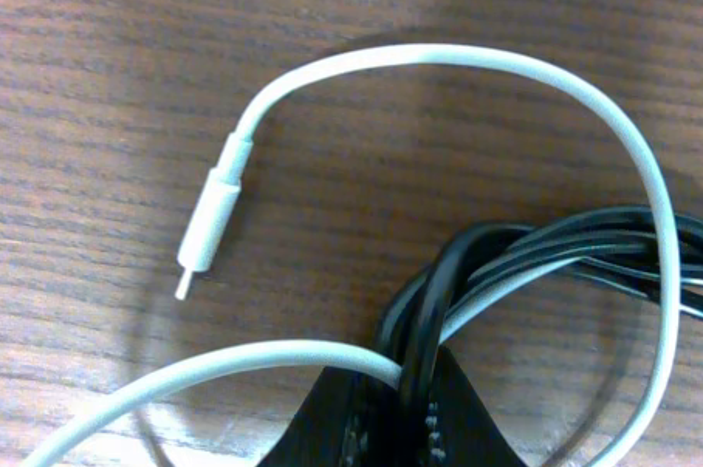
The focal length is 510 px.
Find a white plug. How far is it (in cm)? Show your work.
Position in the image: (223, 184)
Edge pixels: (178, 297), (242, 137)
Size in the image = sqrt((242 - 178)^2 + (297 - 137)^2) = 172 px
Real size: about 3.4 cm
Depth = focal length * real size / size in the image = 510 * 3.4 / 172 = 10.1 cm
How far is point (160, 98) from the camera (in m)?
0.094
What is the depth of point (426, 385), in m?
0.083
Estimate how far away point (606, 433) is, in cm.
10.1
